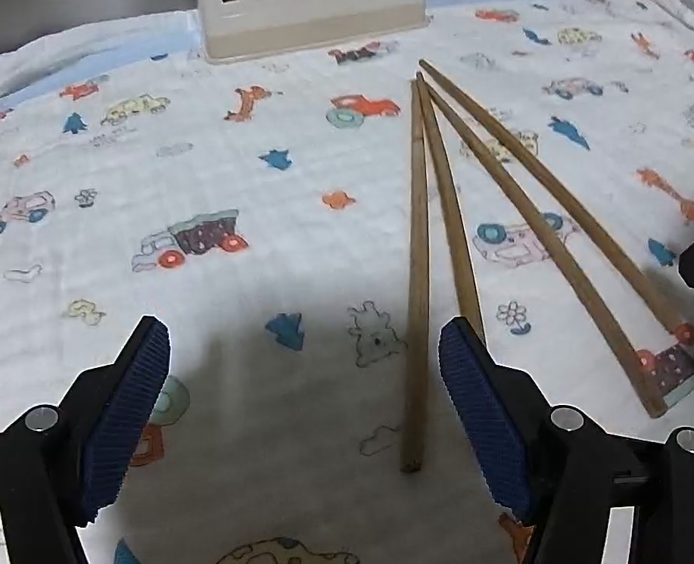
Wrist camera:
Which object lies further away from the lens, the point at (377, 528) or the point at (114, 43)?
That's the point at (114, 43).
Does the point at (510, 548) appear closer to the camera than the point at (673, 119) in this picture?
yes
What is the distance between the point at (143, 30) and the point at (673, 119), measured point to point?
Around 17.5 inches, point to point.
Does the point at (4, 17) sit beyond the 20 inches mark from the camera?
no
